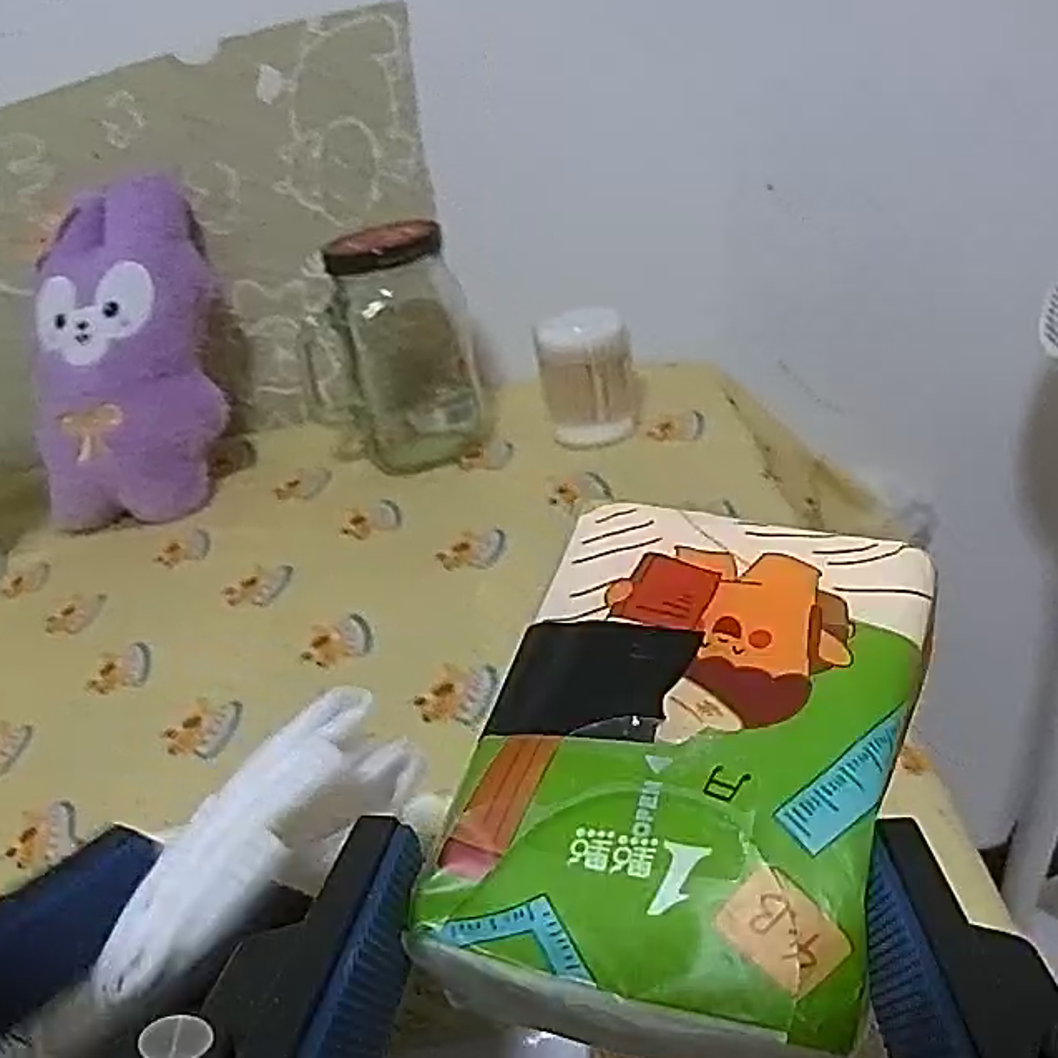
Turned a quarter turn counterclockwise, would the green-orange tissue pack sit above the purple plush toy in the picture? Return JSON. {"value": "yes"}
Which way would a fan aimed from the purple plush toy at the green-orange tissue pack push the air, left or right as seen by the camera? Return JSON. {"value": "right"}
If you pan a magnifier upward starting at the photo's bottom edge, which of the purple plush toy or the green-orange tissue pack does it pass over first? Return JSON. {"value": "the green-orange tissue pack"}
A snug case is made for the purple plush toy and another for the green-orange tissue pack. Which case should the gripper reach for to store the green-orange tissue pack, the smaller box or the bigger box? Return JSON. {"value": "the smaller box"}
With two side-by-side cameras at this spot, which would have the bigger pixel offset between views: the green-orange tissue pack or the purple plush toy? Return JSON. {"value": "the green-orange tissue pack"}
